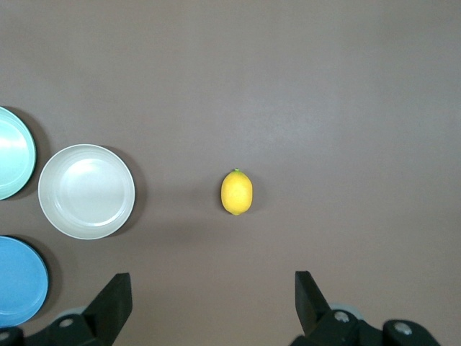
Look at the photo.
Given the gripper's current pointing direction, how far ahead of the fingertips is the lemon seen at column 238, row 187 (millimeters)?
375 mm.
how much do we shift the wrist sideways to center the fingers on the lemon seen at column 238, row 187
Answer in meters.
Right 0.026 m.
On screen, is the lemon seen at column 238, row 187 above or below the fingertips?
Above.
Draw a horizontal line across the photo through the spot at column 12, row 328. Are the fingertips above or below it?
Above.
